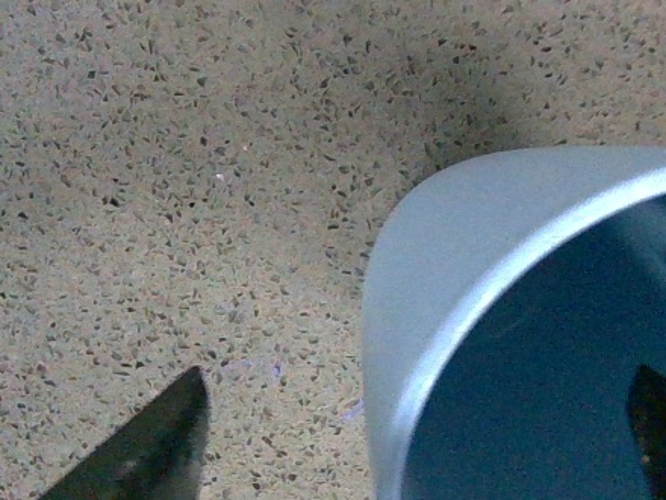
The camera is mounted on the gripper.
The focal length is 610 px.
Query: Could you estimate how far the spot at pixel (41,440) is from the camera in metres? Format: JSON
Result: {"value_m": 0.175}
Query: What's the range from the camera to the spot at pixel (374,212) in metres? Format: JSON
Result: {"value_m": 0.170}
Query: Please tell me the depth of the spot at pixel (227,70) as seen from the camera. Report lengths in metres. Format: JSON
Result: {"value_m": 0.166}
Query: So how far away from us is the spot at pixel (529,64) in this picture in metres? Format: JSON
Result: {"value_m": 0.166}
